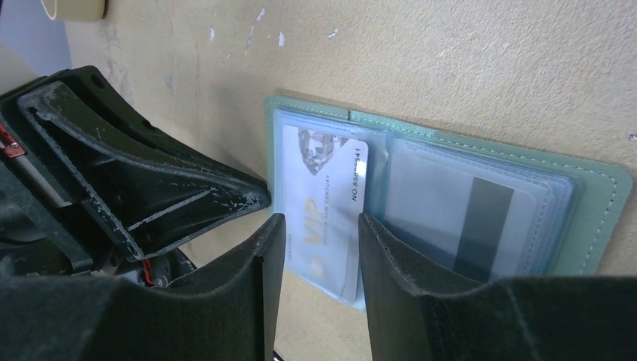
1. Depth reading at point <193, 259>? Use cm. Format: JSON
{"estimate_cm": 33.9}
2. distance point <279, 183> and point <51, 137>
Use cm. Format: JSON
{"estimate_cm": 10.6}
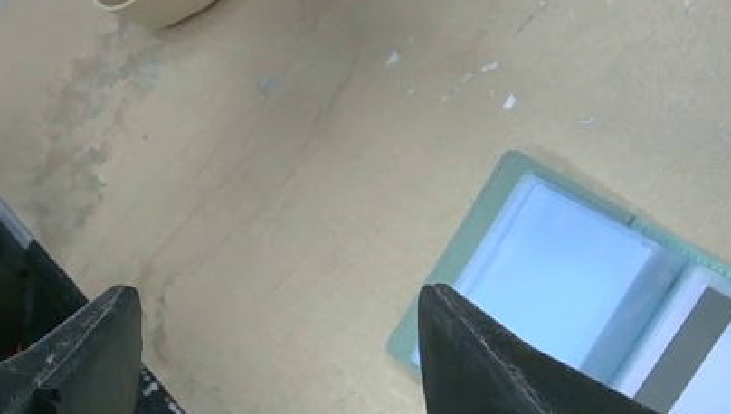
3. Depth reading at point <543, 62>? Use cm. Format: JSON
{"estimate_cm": 36.1}
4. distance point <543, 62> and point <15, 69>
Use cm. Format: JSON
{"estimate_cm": 44.0}
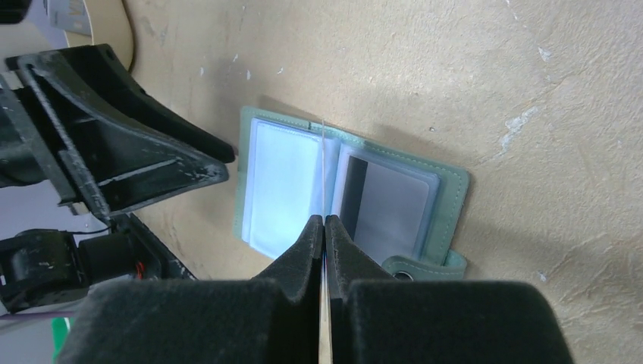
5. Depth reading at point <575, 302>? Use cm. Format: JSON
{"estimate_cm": 13.0}
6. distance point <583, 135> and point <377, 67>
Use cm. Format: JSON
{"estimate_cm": 9.7}
